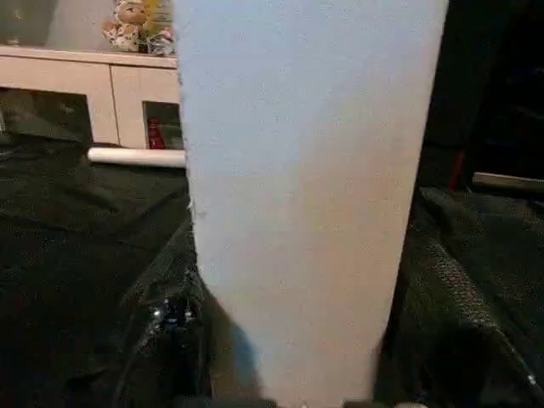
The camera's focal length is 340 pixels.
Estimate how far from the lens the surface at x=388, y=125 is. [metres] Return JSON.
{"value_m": 0.066}
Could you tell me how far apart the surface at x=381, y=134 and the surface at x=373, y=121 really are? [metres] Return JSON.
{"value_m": 0.003}
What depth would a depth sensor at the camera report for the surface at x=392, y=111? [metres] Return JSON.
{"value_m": 0.066}
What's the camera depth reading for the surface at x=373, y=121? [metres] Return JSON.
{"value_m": 0.066}
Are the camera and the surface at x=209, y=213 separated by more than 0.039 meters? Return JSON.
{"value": true}
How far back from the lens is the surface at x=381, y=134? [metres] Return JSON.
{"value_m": 0.067}
